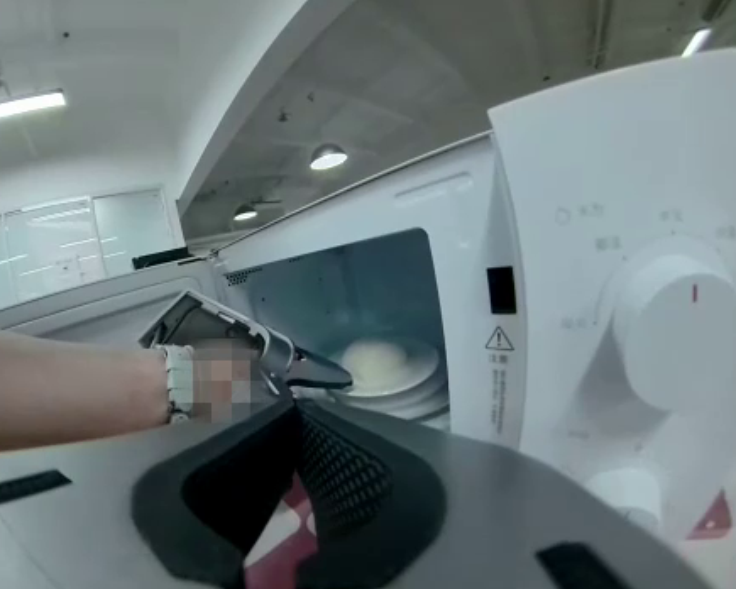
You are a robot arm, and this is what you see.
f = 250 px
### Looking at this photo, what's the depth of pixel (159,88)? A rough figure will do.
6 feet

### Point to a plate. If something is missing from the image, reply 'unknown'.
(400,371)

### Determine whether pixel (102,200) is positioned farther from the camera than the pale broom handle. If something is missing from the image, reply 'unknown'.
unknown

